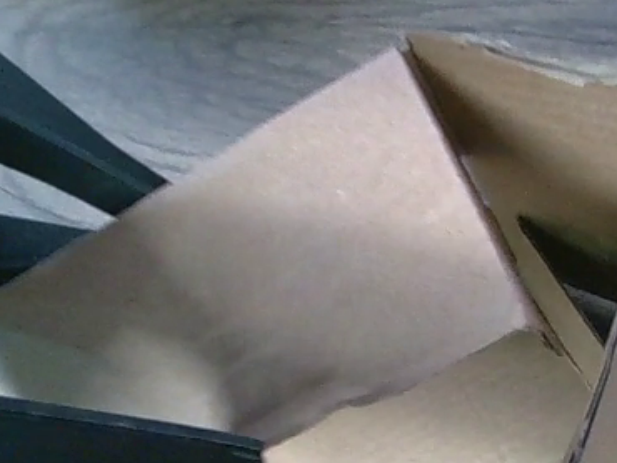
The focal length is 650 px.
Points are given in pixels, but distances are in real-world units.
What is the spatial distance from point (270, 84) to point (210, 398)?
195mm

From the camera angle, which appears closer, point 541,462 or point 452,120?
point 452,120

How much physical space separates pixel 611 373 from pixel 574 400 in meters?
0.10

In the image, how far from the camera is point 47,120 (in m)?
0.13

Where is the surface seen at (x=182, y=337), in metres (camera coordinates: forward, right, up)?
(0.127, -0.024, -0.021)

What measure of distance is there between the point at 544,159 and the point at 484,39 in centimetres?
11.8

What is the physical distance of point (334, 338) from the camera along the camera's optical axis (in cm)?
11.1

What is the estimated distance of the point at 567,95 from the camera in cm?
10.8

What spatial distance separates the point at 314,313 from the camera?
114mm

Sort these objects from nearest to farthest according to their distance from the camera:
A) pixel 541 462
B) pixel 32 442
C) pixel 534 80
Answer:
pixel 32 442
pixel 534 80
pixel 541 462

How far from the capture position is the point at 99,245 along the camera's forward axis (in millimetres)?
134

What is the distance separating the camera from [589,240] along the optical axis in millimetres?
154

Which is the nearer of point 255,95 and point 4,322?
point 4,322

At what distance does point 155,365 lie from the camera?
12.8 centimetres

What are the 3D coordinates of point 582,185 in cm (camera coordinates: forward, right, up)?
(13.0, 5.6, 0.9)

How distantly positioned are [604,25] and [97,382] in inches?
7.31

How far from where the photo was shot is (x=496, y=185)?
6.24 inches

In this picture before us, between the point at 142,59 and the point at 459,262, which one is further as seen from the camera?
the point at 142,59

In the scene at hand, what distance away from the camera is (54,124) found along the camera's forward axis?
126 mm

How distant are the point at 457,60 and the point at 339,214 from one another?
0.04 meters

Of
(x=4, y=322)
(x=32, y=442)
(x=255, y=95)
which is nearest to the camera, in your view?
(x=32, y=442)

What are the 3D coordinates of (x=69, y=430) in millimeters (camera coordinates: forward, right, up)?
(91, -34, -28)

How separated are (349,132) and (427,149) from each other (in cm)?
1.5
